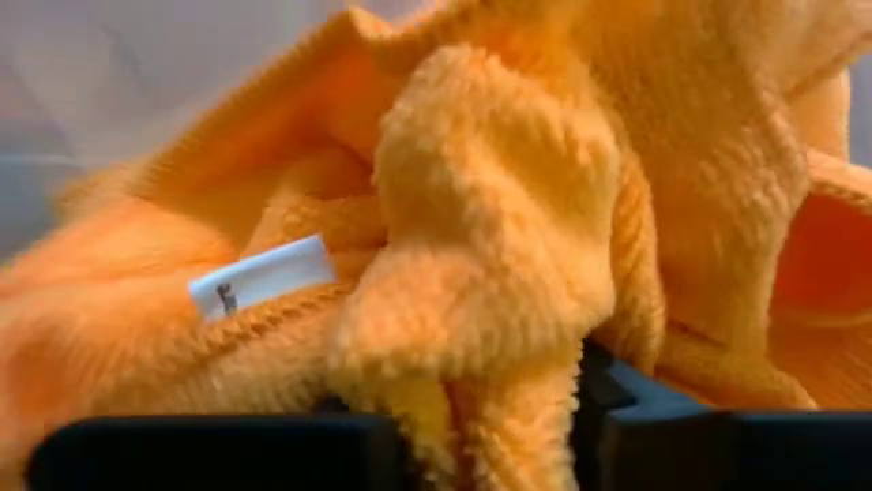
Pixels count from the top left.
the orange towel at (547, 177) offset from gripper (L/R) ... 0.6 cm to the right
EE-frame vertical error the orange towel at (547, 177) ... 4.1 cm up
